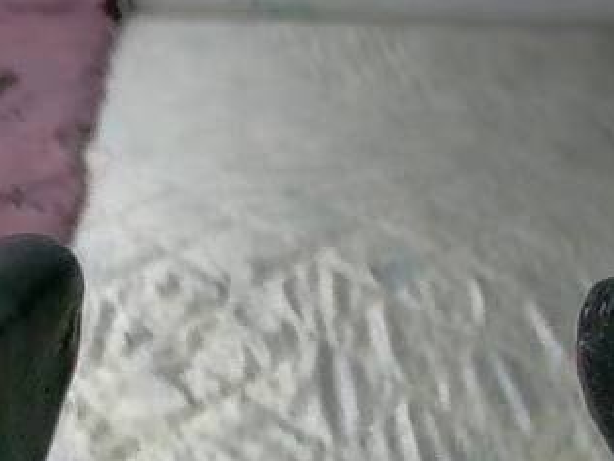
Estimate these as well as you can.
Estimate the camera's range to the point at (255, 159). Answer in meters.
The point at (255, 159) appears at a camera distance of 0.981m.

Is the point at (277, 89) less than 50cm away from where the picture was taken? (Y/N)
N

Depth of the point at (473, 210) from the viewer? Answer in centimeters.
The range from the camera to the point at (473, 210) is 90.7cm.

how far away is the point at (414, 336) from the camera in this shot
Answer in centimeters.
Looking through the camera, the point at (414, 336) is about 70.5cm away.

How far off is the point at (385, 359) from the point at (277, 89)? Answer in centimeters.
The point at (277, 89) and the point at (385, 359) are 61.8cm apart.

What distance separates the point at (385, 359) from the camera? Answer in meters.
The point at (385, 359) appears at a camera distance of 0.675m.

